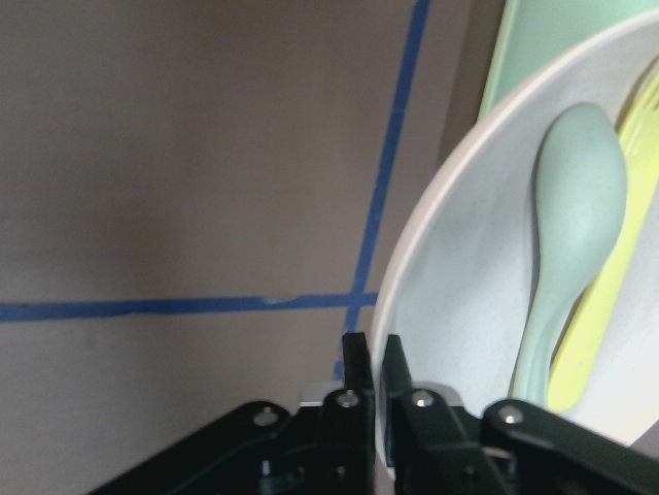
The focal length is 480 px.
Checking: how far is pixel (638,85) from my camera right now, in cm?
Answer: 17.7
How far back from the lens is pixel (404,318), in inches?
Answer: 6.8
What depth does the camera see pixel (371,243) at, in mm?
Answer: 311
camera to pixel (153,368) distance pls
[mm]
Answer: 285
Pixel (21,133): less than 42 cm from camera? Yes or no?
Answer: Yes.
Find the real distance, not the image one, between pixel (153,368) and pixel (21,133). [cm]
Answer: 14.5
